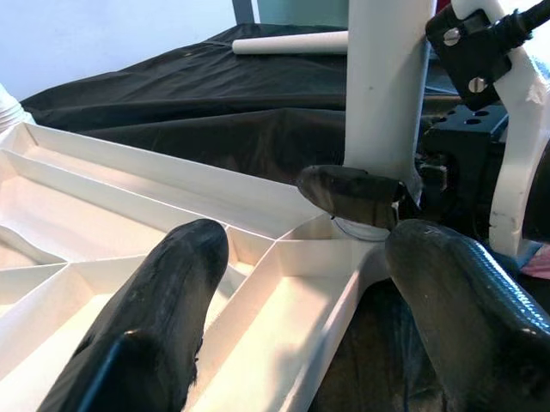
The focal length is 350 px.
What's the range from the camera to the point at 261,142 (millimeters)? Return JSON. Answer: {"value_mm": 332}
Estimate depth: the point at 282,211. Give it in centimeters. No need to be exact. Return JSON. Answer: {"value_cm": 23}
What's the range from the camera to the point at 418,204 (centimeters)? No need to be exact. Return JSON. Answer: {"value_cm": 17}
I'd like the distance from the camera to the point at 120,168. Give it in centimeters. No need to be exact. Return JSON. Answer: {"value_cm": 30}
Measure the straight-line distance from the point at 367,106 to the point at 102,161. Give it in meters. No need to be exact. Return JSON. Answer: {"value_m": 0.25}
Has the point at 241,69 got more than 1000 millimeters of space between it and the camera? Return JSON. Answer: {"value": false}
